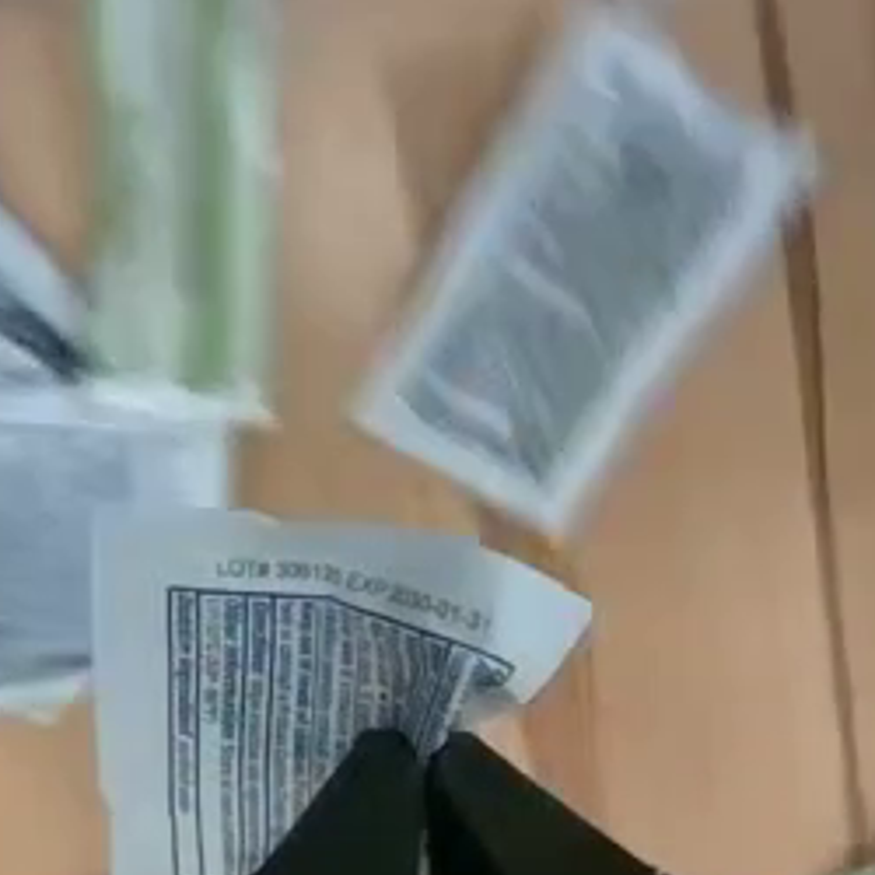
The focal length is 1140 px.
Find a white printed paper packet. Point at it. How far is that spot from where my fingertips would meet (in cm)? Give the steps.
Where the fingertips would meet: at (436, 799), depth ≈ 10.9 cm
White printed paper packet: at (638, 187), depth ≈ 13.9 cm
Ahead = object depth − fingertip depth = 13.9 − 10.9 = 3.0 cm
Right of the fingertips ≈ 2.8 cm
Down from the fingertips ≈ -7.0 cm
Straight-line distance = √(ahead² + right² + down²) = √(3.0² + 2.8² + (-7.0)²) = 8.1 cm
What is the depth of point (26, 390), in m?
0.149
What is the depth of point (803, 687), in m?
0.166
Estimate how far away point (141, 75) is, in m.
0.140
